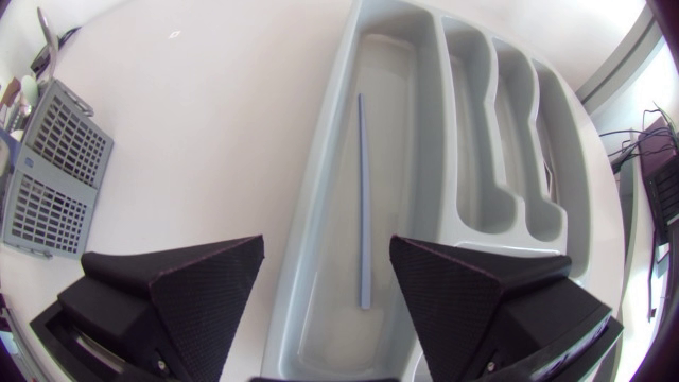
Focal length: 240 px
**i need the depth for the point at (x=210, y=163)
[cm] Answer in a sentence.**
The point at (x=210, y=163) has a depth from the camera of 18.6 centimeters.

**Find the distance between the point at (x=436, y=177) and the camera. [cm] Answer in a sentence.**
The range from the camera to the point at (x=436, y=177) is 14.5 centimeters.

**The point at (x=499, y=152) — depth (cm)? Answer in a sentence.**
The depth of the point at (x=499, y=152) is 17.4 centimeters.

